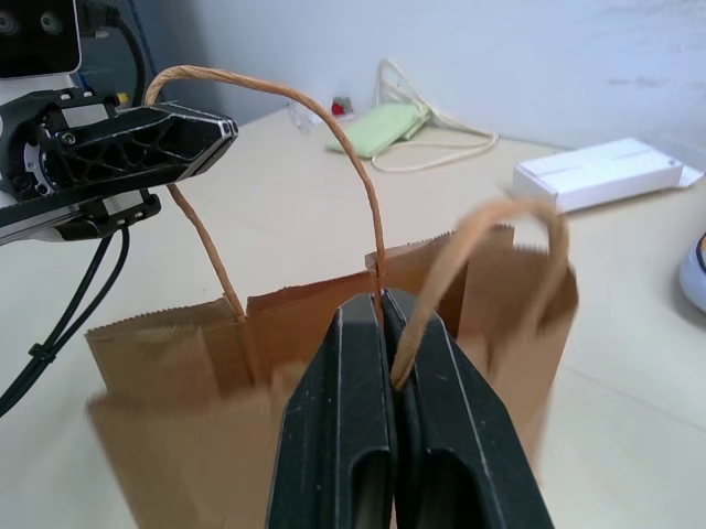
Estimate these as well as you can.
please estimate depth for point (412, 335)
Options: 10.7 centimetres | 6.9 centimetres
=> 6.9 centimetres
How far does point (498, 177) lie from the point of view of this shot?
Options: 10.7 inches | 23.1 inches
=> 23.1 inches
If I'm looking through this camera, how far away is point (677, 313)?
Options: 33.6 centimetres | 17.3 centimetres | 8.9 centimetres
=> 33.6 centimetres
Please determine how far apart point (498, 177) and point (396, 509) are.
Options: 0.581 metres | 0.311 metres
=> 0.581 metres
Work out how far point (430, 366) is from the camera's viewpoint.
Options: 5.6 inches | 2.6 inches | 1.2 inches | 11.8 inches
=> 2.6 inches
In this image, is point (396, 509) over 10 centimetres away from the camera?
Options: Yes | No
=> No
